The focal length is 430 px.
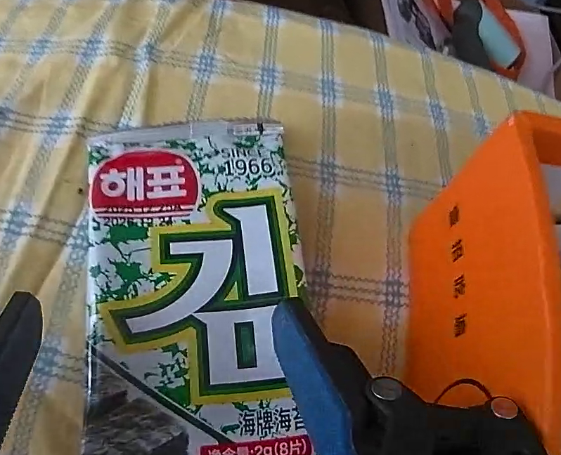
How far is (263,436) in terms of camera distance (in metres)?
0.118

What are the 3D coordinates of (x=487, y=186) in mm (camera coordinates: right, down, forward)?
(62, -10, 116)

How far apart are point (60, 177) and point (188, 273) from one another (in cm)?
6.7

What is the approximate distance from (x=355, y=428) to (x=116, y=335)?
0.079 meters

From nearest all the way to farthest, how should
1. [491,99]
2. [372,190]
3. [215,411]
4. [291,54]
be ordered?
[215,411] < [372,190] < [291,54] < [491,99]

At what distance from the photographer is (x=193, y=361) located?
12.3 cm

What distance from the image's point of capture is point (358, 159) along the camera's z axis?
18.3 cm

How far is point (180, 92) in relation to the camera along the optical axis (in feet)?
0.585

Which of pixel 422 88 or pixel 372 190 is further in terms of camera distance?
pixel 422 88

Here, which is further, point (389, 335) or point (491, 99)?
point (491, 99)

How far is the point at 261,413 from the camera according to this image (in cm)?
12.1

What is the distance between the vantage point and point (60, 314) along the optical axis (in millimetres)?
130

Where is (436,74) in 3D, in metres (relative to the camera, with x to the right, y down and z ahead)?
(0.091, -0.080, 0.218)

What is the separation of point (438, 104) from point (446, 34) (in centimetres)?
40.5

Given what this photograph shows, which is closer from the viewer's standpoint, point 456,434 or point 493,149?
point 456,434

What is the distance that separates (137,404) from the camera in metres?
0.114

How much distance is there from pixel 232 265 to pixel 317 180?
5.6cm

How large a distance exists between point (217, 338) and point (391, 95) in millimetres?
144

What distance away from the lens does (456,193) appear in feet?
0.443

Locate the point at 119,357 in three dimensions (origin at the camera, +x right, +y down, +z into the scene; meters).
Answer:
(-0.046, 0.040, 0.118)

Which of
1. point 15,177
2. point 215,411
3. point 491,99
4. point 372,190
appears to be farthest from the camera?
point 491,99

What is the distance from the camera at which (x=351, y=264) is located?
16.2cm

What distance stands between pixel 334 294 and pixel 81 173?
0.107 metres
